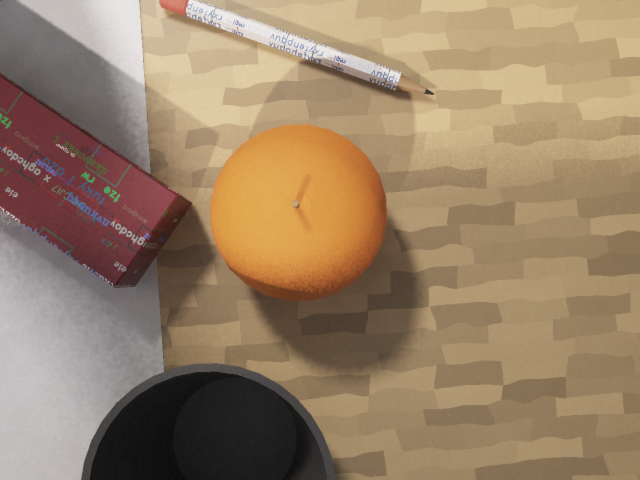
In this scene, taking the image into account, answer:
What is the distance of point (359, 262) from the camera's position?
29.4 cm

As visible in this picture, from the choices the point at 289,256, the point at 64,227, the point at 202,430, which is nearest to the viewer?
the point at 289,256

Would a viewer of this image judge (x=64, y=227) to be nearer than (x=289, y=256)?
No

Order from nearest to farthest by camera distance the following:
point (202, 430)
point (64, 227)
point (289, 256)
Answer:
point (289, 256) < point (64, 227) < point (202, 430)

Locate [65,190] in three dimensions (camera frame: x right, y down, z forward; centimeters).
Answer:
(-10.9, -2.1, 31.1)

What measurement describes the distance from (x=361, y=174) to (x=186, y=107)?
0.108 meters

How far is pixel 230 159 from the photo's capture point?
298 millimetres

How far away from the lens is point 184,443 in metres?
0.337

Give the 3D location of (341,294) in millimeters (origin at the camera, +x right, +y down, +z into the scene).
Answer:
(10, 26, 345)

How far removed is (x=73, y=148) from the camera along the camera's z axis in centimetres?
31.1

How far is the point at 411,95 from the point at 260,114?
7.3 cm

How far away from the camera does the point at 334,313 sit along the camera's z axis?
1.131 feet

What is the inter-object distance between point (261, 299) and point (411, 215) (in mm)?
82

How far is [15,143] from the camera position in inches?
12.26

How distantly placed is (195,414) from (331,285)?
9.9 cm

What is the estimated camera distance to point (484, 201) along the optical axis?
0.347 meters

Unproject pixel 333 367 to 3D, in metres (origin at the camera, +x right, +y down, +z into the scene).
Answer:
(0.006, 0.060, 0.344)

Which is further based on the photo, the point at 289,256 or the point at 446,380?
the point at 446,380

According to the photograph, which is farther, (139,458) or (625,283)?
(625,283)

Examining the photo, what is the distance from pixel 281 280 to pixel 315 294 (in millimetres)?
17

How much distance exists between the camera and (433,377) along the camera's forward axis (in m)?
0.343

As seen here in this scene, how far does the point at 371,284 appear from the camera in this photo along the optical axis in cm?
34.5

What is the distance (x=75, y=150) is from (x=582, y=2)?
24.8 cm
